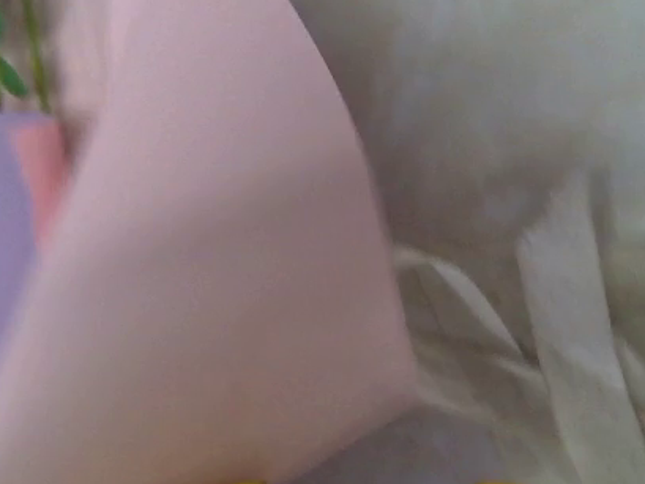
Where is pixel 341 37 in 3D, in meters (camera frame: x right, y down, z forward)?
(0.007, -0.075, 0.234)

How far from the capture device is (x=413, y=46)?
0.217 m

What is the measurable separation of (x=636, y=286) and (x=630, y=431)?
4.4cm

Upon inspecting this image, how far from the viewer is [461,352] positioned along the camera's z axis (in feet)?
0.689

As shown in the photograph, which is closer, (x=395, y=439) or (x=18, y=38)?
(x=395, y=439)

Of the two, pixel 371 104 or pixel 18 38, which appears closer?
pixel 371 104

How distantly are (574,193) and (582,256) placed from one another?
18 mm

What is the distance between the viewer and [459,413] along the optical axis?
0.692ft

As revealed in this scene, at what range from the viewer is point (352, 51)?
23.1 cm

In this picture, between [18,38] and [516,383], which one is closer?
[516,383]

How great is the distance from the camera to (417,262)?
0.216 meters

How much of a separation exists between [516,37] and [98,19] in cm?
20.8

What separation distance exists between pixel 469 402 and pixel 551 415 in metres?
0.028

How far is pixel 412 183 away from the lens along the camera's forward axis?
0.219 meters

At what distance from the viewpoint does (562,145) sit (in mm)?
189

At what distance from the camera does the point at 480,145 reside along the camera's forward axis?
0.204m

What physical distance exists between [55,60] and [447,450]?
10.67 inches

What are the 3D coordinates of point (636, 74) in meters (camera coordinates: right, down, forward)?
(0.092, -0.049, 0.177)

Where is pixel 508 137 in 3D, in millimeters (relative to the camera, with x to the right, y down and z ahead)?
(60, -34, 199)

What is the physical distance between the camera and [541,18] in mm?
192

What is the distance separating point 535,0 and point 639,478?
15.0 cm
